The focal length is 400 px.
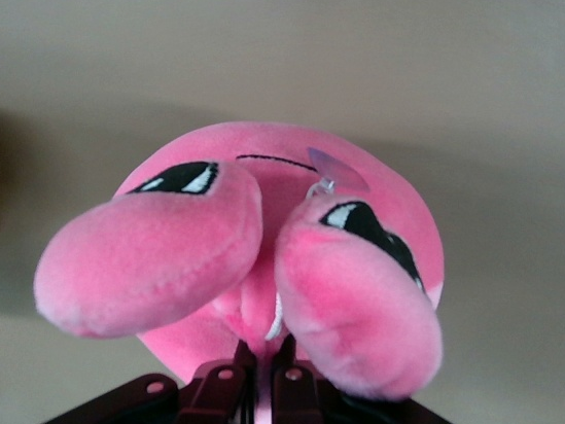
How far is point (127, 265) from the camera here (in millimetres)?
86

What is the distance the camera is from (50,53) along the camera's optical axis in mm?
361

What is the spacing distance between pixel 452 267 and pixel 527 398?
0.711ft

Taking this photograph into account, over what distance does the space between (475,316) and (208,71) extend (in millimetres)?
377

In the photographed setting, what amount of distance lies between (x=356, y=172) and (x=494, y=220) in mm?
285

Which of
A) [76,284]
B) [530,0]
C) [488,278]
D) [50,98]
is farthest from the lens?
[488,278]

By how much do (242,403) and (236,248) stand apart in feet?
0.16

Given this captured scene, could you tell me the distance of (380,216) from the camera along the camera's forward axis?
0.15 metres

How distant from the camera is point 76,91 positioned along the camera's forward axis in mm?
373

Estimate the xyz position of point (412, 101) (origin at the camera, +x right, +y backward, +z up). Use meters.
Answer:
(0.116, -0.347, 0.099)

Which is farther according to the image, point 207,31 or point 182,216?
point 207,31

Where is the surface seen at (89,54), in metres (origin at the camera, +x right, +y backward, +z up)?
(-0.174, -0.358, 0.142)

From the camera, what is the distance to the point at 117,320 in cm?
8.5

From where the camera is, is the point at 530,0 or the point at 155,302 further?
the point at 530,0

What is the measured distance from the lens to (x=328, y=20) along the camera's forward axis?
327mm

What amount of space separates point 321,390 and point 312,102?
0.28 metres

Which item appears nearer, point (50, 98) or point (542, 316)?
point (50, 98)

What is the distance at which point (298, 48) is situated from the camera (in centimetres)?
33.9

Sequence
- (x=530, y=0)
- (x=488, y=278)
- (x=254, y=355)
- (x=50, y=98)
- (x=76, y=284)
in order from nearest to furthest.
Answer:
(x=76, y=284) < (x=254, y=355) < (x=530, y=0) < (x=50, y=98) < (x=488, y=278)

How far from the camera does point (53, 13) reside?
13.68 inches

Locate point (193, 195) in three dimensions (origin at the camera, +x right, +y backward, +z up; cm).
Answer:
(-2.2, -10.1, 0.4)

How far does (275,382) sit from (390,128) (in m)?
0.29

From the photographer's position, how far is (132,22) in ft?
1.13
